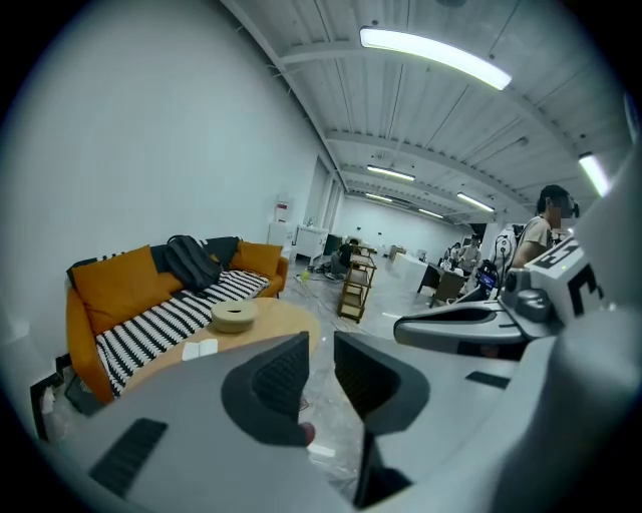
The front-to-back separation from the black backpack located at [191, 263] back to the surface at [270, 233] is 1.29 meters.
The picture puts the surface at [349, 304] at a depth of 1.68 meters.
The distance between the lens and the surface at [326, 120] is 2.25 meters.
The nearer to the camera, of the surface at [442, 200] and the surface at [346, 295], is the surface at [346, 295].
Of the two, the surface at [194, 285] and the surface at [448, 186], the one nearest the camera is the surface at [194, 285].
